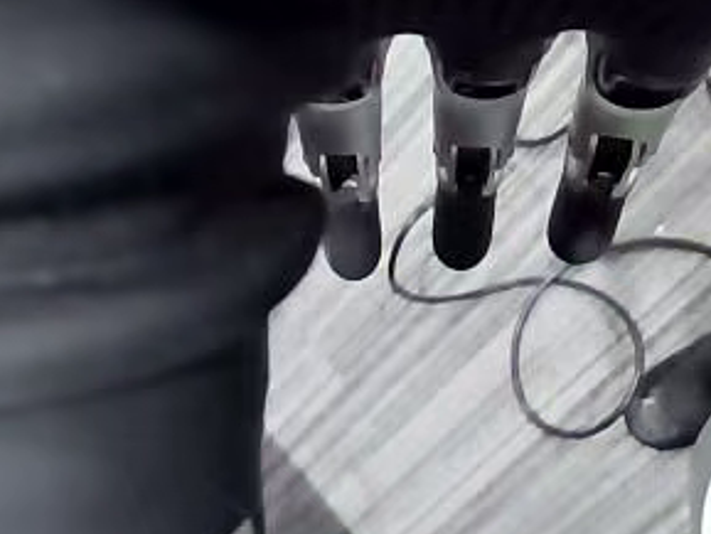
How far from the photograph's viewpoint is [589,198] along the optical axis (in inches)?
6.16

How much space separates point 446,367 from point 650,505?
203mm

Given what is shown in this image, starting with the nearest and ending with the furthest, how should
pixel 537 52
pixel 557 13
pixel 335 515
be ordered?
pixel 557 13
pixel 537 52
pixel 335 515

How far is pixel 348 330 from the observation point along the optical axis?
685mm

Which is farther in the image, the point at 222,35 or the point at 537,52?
the point at 537,52

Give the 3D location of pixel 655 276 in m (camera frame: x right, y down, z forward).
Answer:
(0.234, 0.008, 0.577)

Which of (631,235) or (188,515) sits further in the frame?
(631,235)

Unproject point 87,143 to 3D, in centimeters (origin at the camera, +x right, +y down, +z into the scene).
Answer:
(-1.6, -0.7, 4.8)

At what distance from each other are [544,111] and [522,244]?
4.26 inches

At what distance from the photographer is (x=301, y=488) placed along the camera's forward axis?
0.69 m

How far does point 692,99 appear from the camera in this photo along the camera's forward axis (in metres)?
0.58

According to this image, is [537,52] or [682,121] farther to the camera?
[682,121]

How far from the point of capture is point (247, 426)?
65mm

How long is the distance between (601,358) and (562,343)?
0.112 feet

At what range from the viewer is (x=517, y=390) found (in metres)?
0.61

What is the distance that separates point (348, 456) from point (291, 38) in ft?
2.12

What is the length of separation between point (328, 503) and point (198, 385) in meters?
0.65

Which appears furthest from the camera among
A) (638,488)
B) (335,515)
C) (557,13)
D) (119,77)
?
(335,515)

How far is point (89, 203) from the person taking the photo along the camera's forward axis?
0.05 m

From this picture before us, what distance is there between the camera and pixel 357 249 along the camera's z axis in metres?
0.18

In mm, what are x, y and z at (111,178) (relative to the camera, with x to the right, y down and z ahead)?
(-15, -5, 50)

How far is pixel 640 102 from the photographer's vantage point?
0.13 meters
